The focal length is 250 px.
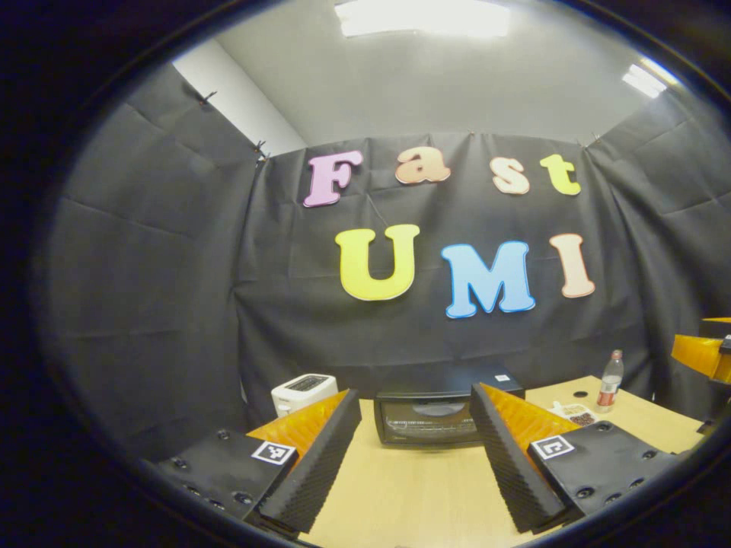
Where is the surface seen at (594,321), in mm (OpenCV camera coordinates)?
(956, 231, 670)

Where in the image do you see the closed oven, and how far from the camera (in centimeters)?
(428, 417), 48.1 centimeters

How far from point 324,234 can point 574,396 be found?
1253 mm

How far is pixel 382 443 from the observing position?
0.506m

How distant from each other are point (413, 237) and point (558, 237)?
66.5cm

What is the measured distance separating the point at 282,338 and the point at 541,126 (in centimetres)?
295.6

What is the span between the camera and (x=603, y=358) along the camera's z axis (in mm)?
606

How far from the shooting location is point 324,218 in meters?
1.084

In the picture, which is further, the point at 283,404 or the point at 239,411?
the point at 239,411

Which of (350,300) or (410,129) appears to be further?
(410,129)

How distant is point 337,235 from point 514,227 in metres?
0.773

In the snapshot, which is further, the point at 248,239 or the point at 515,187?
the point at 248,239

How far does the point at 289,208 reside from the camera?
3.725 feet

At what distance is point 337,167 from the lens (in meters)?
1.163

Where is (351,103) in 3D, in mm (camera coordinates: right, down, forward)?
(-237, -1893, 1843)

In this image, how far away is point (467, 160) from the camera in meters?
0.964

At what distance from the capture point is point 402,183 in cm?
104.1

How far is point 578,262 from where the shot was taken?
2.507ft
